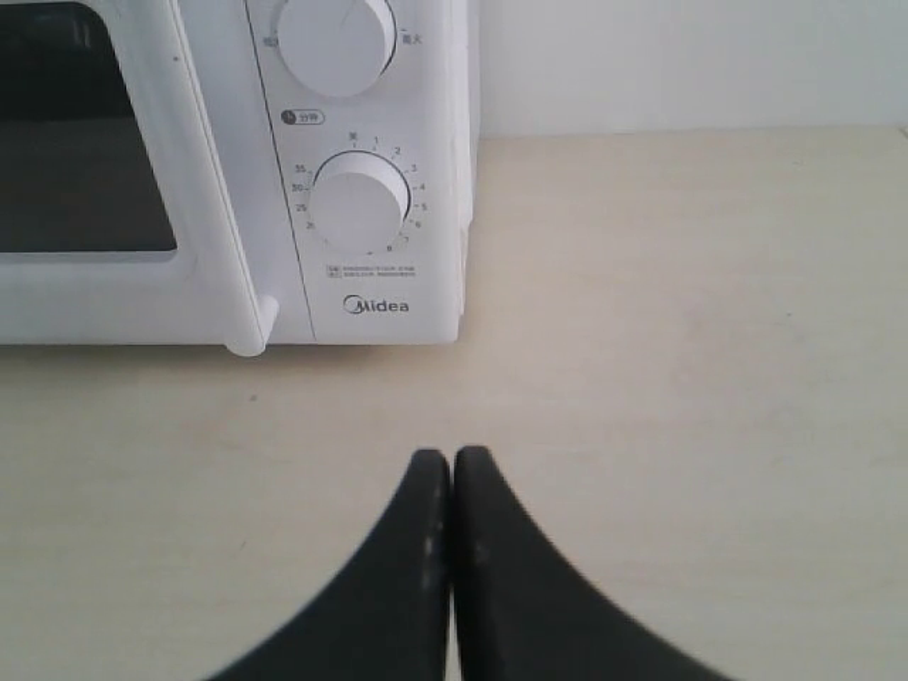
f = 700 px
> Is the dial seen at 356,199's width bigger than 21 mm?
yes
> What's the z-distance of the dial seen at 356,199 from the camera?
0.318 m
